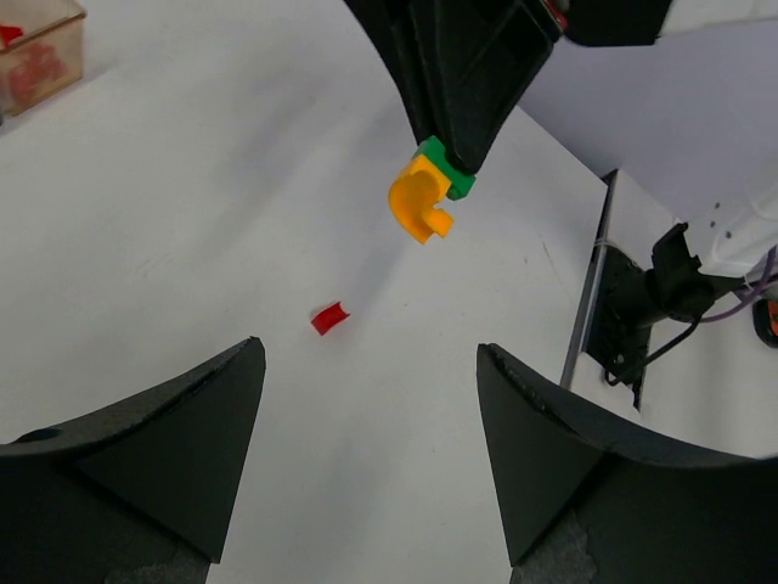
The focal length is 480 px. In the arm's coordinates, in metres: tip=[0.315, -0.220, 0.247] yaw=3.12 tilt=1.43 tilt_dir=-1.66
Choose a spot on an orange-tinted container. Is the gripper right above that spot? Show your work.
Orange-tinted container: pixel (41, 61)
Spot straight below the gripper: (232, 471)
Error right in the image ≈ -0.197 m
Error up in the image ≈ 0.262 m
Image right, in the arm's axes = (cos(yaw), sin(yaw)) = (cos(3.12), sin(3.12)) = (-1.000, 0.022)
Image up, in the arm's axes = (-sin(yaw), cos(yaw)) = (-0.022, -1.000)
Move = error right × image right + error up × image up = -0.197 × (-1.000, 0.022) + 0.262 × (-0.022, -1.000) = (0.191, -0.266) m
New position = tip + move = (0.315, -0.220) + (0.191, -0.266) = (0.506, -0.486) m
Distance to move = √(0.191² + (-0.266)²) = 0.327 m
Lined up (within 0.02 m)? 0.327 ≥ 0.02, so no
